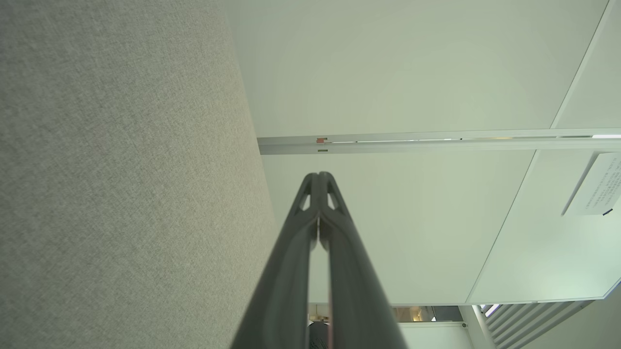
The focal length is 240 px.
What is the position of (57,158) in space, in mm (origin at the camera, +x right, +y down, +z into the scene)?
(-141, -5, 125)

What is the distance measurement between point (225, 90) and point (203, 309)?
0.906ft

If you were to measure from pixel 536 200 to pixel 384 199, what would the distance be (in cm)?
54.8

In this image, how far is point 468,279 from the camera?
1125 mm

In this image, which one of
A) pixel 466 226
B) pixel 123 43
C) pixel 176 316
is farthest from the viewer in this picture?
pixel 466 226

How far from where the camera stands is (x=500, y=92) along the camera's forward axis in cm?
65.9

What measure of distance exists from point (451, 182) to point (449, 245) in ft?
1.14

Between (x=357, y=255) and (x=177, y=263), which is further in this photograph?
(x=177, y=263)

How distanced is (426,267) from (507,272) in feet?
1.22

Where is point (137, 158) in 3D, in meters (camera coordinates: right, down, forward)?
(-0.132, -0.006, 0.176)

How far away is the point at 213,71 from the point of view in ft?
0.95

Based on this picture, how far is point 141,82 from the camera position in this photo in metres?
0.18

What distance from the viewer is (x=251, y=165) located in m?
0.43

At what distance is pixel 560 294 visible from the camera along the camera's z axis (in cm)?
111.3

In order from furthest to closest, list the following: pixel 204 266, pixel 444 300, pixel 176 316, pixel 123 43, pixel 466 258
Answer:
pixel 444 300 > pixel 466 258 > pixel 204 266 > pixel 176 316 > pixel 123 43

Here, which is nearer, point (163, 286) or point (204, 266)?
point (163, 286)

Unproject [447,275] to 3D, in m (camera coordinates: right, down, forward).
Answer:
(0.660, 0.523, 1.118)

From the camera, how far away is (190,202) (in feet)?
0.79

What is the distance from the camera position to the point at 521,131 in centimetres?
71.1

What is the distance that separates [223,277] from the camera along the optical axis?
12.10 inches

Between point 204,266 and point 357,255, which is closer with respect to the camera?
point 357,255

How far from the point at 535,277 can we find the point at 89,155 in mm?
1605

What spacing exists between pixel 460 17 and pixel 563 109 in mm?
436
